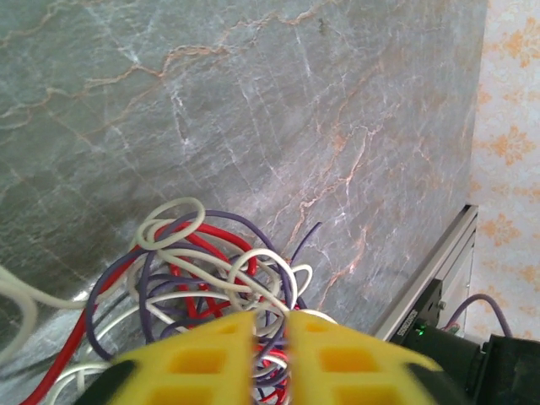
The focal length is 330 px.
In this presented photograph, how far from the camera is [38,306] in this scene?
92 millimetres

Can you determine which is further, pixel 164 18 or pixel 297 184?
pixel 297 184

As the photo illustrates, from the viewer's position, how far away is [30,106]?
8.3 cm

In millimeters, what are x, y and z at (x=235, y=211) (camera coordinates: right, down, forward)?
(-13, 3, 142)

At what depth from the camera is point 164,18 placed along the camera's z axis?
0.342 ft

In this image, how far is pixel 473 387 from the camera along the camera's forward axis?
28.3 centimetres

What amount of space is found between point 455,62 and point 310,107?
0.835 feet

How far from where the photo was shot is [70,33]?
8.6 centimetres

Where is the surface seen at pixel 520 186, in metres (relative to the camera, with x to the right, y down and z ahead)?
(0.390, -0.025, 0.504)

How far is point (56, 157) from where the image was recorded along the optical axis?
8.9cm

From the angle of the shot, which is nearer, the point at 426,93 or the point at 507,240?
the point at 426,93

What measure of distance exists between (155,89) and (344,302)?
0.19 meters

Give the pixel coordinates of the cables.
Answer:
[202, 270]

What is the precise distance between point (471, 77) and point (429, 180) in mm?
160

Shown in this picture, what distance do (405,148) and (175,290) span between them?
0.23 metres

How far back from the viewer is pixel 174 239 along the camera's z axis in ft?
0.30

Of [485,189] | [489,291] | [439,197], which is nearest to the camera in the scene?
[439,197]

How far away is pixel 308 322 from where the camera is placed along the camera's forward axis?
0.267ft
